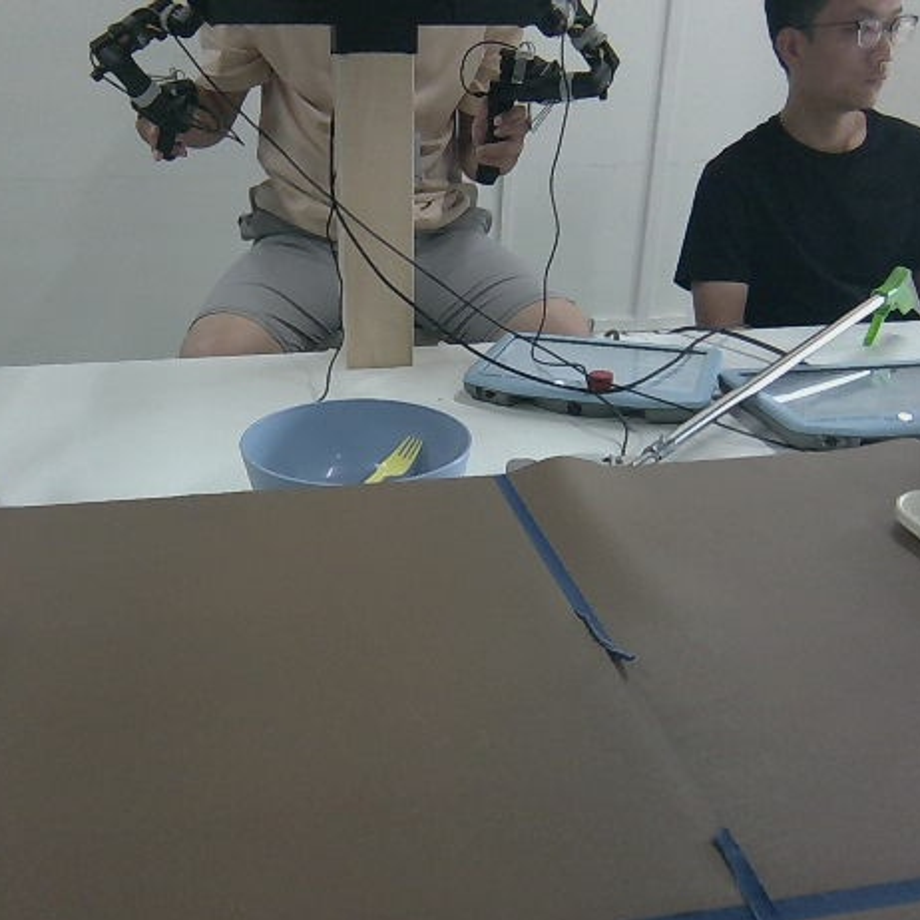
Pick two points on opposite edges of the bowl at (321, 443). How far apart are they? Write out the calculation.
Actual size ≈ 19.5 cm
Edges: (242, 449), (468, 434)
Apparent size = √((468 - 242)² + (449 - 434)²) = 226 px
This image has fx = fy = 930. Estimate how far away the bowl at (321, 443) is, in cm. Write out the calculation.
Depth = focal length × actual size / apparent size = 930 × 19.5 / 226 = 80.2 cm
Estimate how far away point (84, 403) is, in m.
1.147
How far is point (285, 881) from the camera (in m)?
0.360
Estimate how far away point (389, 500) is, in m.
0.661
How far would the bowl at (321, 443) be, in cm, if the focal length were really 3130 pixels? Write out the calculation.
Depth = focal length × actual size / apparent size = 3130 × 19.5 / 226 = 270.1 cm
